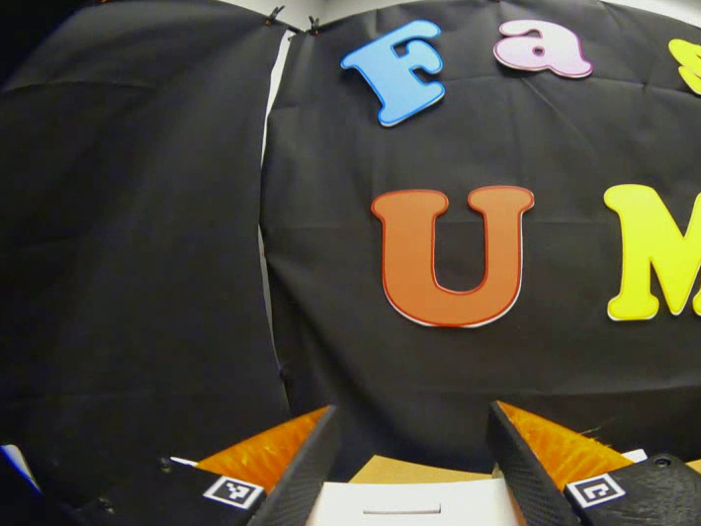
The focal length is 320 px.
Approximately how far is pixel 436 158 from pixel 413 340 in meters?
0.434

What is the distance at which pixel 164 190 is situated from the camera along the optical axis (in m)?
0.574

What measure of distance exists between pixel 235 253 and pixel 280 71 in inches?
24.44

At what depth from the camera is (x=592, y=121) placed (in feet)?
1.476

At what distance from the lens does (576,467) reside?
0.206ft

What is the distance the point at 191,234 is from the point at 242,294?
0.193 m

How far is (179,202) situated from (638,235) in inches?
36.16

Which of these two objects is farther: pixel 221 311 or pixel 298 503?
pixel 221 311

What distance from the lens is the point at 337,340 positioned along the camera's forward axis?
2.165 feet

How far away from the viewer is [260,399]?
0.692 metres

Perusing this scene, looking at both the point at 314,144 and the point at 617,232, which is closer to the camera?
the point at 617,232

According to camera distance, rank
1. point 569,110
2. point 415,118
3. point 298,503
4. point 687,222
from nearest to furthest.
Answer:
1. point 298,503
2. point 687,222
3. point 569,110
4. point 415,118

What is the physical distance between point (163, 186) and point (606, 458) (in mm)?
758

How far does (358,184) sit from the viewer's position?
0.699 meters

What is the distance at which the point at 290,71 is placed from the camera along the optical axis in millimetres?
761

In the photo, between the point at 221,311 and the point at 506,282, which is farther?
the point at 221,311

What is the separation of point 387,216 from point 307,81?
0.525 meters

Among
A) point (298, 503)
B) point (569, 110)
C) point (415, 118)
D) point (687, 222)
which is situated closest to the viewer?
point (298, 503)

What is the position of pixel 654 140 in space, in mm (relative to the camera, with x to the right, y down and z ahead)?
(586, -312, 368)

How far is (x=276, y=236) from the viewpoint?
0.735m

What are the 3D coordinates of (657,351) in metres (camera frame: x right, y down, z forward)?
(0.561, 0.185, 0.356)

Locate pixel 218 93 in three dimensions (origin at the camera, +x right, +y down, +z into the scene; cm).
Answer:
(-35.6, -46.9, 62.5)

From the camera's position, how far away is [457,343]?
0.555 meters
